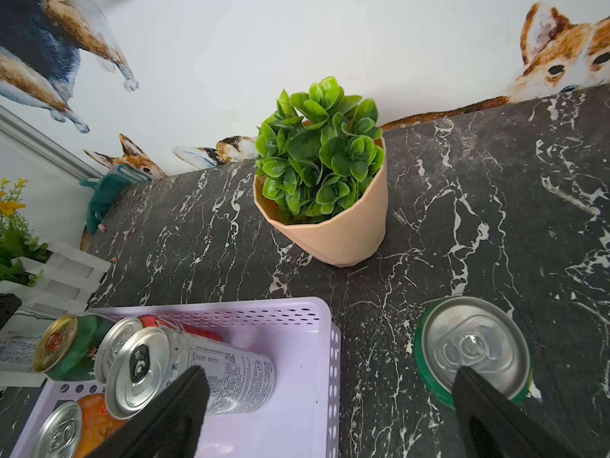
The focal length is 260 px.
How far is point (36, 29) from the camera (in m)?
0.38
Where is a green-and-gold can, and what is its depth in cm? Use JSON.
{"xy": [70, 341], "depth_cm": 26.9}
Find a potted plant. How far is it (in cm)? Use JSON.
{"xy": [322, 164], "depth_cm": 22.0}
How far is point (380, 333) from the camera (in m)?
0.28
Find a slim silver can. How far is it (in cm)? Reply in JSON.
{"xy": [159, 352], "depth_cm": 18.2}
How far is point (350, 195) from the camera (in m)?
0.23
